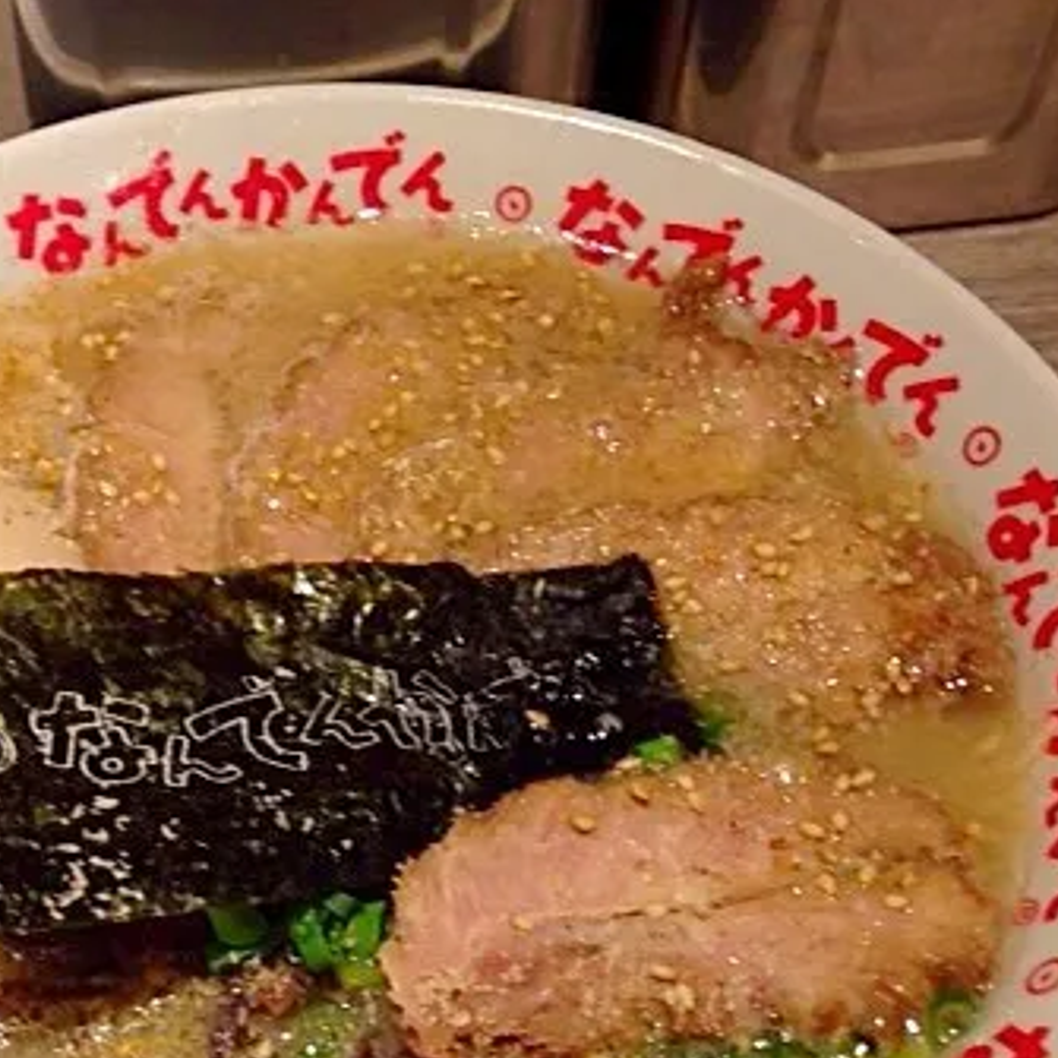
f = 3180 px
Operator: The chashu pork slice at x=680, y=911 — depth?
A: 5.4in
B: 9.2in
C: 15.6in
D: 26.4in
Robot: C
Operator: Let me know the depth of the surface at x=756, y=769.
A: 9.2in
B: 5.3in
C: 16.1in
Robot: C
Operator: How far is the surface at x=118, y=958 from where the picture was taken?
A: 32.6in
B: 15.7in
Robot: B
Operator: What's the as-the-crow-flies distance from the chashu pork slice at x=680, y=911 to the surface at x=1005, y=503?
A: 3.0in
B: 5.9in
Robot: A
